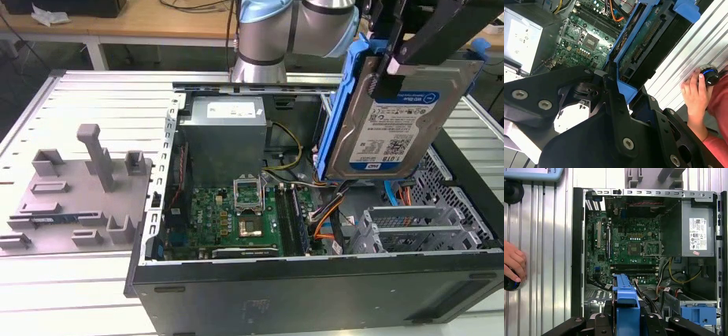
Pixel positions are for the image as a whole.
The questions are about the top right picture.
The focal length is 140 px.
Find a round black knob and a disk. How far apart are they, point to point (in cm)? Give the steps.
Round black knob: at (709, 77), depth ~ 45.7 cm
Disk: at (644, 45), depth ~ 11.6 cm
Difference in the image plane ~ 29.0 cm
Depth difference = 45.7 - 11.6 = 34.1 cm
Total distance = sqrt(difference in the image plane**2 + depth difference**2) = sqrt(29.0**2 + 34.1**2) = 44.8 cm
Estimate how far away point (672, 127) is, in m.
0.109
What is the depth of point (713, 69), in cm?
47.1
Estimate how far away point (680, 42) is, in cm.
45.3
